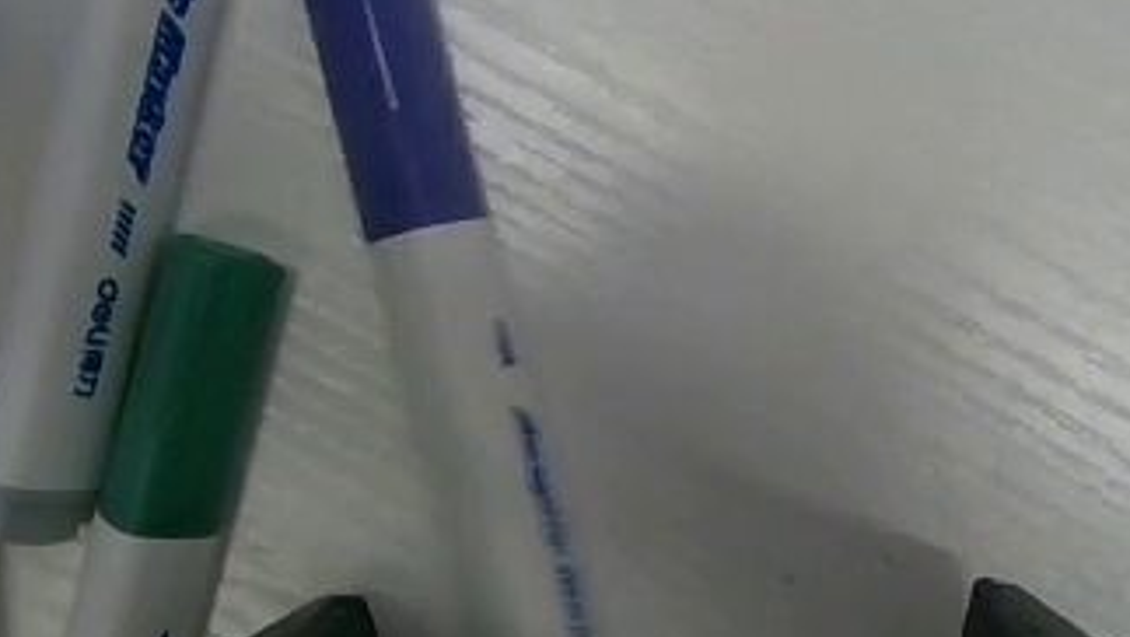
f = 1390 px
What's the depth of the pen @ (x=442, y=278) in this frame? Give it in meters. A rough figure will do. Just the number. 0.14
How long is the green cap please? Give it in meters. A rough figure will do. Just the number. 0.03
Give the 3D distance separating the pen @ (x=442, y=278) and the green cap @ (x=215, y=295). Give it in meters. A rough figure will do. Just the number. 0.02
